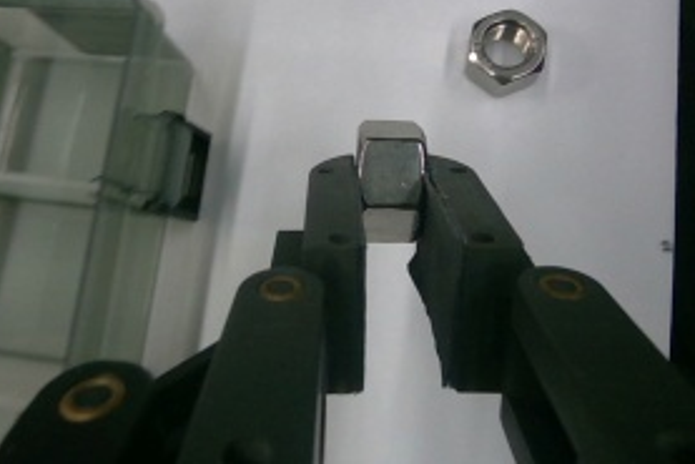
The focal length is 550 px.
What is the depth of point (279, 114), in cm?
17.0
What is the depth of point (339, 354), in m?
0.069
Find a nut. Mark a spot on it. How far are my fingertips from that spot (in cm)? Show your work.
Where the fingertips would meet: at (390, 199), depth ≈ 11.4 cm
Nut: at (508, 41), depth ≈ 16.0 cm
Forward = object depth − fingertip depth = 16.0 − 11.4 = 4.6 cm
Right of the fingertips ≈ 3.9 cm
Down from the fingertips ≈ -4.3 cm
Total distance = √(forward² + right² + down²) = √(4.6² + 3.9² + (-4.3)²) = 7.4 cm
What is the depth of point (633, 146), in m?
0.156
